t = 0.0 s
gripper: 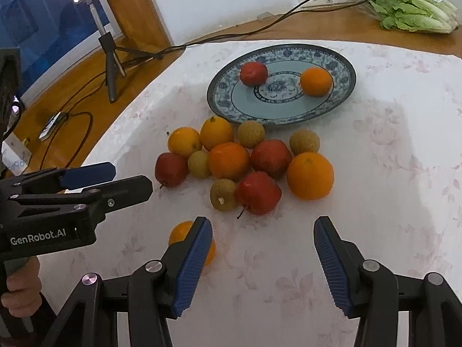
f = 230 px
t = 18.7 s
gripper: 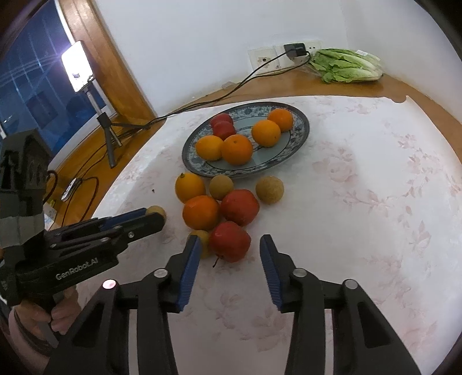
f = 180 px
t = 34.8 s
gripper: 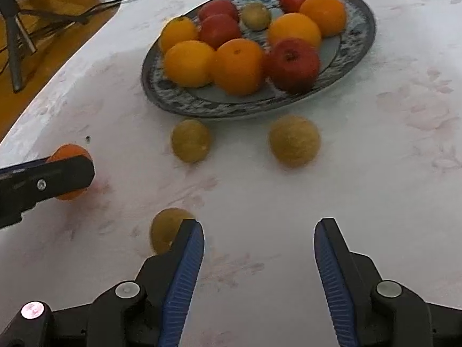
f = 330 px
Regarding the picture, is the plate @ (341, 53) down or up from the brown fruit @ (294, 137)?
up

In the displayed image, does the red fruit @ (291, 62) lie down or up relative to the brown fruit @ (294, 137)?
up

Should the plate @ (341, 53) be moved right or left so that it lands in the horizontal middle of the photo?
left

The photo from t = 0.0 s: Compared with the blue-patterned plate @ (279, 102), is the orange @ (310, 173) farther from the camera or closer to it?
closer

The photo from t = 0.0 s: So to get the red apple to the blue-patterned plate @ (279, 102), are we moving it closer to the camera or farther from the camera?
farther

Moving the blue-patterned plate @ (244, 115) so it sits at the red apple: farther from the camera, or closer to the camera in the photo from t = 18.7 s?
closer

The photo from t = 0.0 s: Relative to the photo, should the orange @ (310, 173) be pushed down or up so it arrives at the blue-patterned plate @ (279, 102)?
up

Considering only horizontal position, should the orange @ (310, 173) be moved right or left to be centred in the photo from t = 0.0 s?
left

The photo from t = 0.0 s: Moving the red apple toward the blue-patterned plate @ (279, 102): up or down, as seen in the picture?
up

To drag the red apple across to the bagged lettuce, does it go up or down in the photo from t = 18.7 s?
up

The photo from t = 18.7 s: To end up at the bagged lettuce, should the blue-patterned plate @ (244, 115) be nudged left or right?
right

